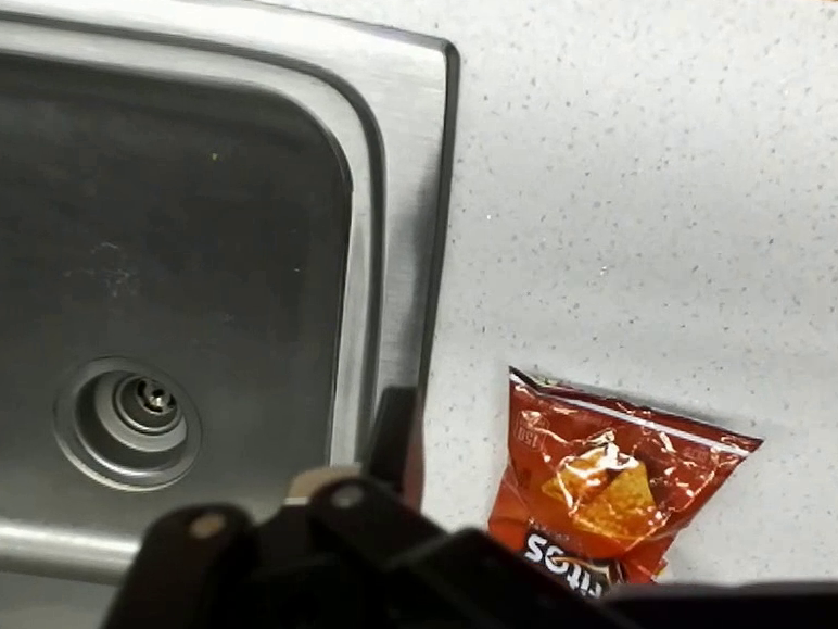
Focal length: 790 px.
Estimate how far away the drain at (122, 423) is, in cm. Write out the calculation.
True size ≈ 11.3 cm
Edge pixels: (56, 399), (196, 450)
Size in the image = √((196 - 56)² + (450 - 399)²) = 149 px
Depth = focal length × true size / size in the image = 790 × 11.3 / 149 = 59.9 cm
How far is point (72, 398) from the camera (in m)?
0.612
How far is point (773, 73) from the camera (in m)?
0.376
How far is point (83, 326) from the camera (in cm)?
58.0
